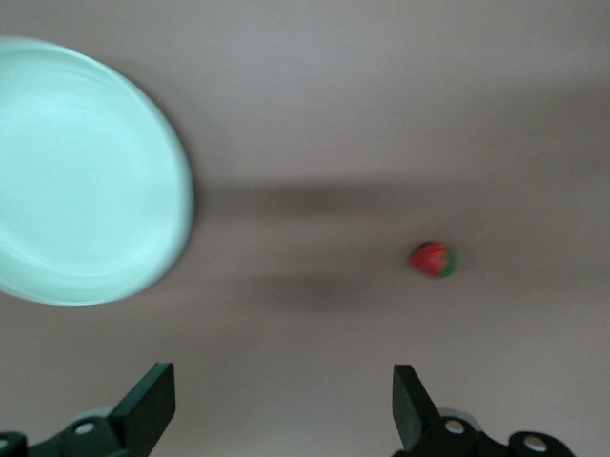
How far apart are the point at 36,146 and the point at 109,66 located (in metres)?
0.086

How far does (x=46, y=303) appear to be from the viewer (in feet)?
0.998

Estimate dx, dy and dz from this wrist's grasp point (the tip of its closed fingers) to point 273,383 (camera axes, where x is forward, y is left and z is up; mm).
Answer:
(202, 24, -88)

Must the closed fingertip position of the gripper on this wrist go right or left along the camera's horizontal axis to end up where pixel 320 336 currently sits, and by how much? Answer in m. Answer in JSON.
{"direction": "right", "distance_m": 0.023}

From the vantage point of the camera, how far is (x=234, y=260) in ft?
1.076

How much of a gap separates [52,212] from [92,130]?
0.078 metres

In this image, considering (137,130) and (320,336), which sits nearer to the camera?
(137,130)

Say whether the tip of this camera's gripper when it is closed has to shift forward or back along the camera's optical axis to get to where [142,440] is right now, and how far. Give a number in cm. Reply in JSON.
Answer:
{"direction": "back", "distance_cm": 4.2}

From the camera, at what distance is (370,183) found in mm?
313

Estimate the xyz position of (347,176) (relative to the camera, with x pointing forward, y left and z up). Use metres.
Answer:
(0.310, -0.033, 0.047)

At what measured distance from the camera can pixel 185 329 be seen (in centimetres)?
34.6

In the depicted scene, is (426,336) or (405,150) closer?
(405,150)

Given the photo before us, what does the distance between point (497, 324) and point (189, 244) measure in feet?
0.983

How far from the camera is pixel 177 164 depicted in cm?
29.2

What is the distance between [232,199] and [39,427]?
1.032 ft

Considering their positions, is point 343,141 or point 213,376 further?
point 213,376

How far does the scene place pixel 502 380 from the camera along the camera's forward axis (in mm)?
375

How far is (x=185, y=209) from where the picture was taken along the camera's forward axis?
0.295 metres

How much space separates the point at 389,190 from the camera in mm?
315

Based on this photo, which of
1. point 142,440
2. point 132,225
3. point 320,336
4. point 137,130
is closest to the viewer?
point 142,440

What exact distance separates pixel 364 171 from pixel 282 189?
70mm

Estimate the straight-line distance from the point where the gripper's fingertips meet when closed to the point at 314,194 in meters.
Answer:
0.177

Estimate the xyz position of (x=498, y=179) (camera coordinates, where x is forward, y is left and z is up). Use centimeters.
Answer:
(31.5, -16.3, 4.6)

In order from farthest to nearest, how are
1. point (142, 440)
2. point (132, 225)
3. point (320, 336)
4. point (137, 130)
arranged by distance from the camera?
point (320, 336) > point (132, 225) > point (137, 130) > point (142, 440)

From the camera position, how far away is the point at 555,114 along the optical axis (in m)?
0.301

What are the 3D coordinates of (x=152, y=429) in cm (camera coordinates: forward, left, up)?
(13.0, 5.5, -7.0)

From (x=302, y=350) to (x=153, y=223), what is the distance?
0.592 ft
